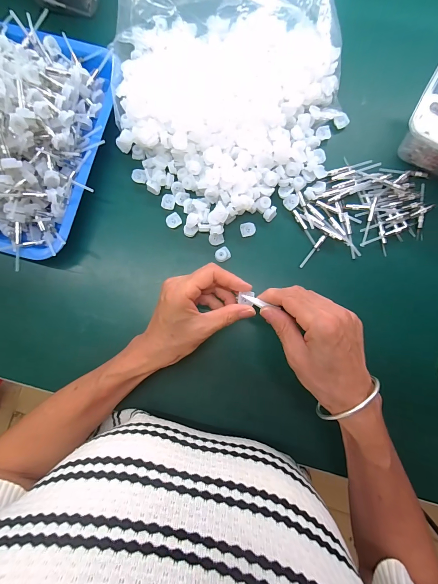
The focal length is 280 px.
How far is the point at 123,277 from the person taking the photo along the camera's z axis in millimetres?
361

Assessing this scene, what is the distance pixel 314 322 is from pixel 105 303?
25.5cm

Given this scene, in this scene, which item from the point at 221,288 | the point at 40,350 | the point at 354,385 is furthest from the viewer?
the point at 40,350

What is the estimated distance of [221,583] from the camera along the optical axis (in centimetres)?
16.5

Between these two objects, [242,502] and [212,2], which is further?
[212,2]

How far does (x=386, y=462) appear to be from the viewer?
24.4cm

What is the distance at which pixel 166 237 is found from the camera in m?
0.365

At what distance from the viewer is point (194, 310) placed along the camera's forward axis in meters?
0.273

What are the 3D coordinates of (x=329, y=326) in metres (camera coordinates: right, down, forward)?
(0.091, 0.029, 0.231)

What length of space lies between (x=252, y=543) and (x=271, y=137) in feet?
1.291

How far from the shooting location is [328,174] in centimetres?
36.3

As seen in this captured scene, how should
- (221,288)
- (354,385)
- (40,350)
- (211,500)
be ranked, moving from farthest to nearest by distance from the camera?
(40,350), (221,288), (354,385), (211,500)

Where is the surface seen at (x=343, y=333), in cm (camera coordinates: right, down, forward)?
(10.4, 3.5, 23.5)

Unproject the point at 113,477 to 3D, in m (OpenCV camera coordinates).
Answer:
(-0.080, 0.142, 0.215)

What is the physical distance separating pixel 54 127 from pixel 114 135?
2.61 inches

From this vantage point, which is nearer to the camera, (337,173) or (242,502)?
(242,502)

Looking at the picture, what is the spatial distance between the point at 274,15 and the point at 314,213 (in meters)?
0.269

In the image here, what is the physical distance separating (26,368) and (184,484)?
0.819 ft

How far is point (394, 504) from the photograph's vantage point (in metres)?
0.254

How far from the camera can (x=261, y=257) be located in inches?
14.36

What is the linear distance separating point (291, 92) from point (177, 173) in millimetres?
172

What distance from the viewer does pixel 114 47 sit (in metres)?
0.351

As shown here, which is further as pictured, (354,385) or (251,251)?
(251,251)
